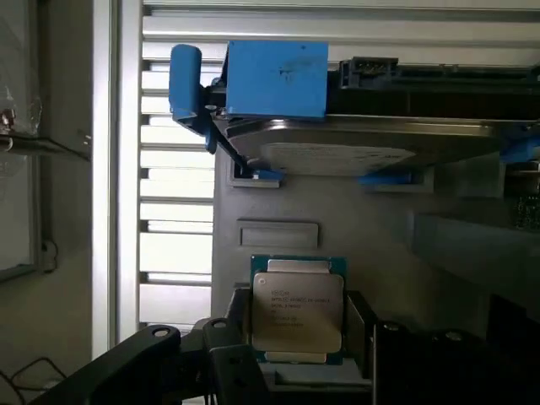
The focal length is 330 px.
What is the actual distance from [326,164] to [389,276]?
115 mm

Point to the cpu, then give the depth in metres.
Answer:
(297, 310), 0.140 metres

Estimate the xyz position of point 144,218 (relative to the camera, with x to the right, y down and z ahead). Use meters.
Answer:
(-0.095, 0.009, 0.252)

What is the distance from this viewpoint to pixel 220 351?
0.085 metres

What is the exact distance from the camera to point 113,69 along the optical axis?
0.816 feet

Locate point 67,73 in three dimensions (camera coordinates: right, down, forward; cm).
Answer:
(-64.6, -42.6, 105.4)

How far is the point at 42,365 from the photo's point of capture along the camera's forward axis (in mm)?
1134

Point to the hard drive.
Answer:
(337, 156)

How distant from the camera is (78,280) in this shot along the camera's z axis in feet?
3.635

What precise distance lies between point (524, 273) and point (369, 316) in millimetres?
59

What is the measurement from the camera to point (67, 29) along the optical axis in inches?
41.29

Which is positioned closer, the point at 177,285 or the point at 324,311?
the point at 324,311

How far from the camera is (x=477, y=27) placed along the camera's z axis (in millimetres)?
235

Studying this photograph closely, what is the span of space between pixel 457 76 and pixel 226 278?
19.6 cm

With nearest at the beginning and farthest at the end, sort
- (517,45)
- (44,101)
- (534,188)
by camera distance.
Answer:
(534,188) → (517,45) → (44,101)

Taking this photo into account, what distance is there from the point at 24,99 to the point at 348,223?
1.093 meters

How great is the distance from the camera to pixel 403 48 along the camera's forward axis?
238 mm

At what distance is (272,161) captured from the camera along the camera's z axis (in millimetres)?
170

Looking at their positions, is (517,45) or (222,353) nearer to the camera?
(222,353)
